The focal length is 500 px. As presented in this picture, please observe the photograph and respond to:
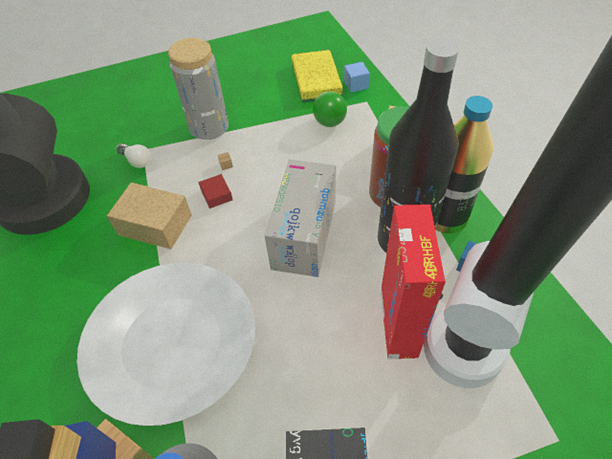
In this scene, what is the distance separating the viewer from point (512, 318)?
43.8 cm

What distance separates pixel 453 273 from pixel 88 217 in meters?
0.521

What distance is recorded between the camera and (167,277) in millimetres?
658

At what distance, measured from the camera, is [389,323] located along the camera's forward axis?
0.565 meters

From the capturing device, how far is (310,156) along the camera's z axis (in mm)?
799

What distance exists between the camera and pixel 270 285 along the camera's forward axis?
66.1cm

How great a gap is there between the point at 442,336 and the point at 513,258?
0.670ft

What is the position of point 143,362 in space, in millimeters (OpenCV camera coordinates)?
(-189, 157, 601)

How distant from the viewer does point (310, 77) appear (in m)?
0.879

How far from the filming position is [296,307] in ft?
2.099

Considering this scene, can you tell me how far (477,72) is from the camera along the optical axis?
7.943 feet

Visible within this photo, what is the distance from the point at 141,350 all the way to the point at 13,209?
0.283 meters

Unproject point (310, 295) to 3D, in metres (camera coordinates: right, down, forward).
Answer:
(0.006, 0.086, 0.649)

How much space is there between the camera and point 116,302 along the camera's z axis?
638 millimetres

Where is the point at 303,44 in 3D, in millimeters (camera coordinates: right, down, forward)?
(-4, -361, 982)

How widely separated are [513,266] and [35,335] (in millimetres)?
559
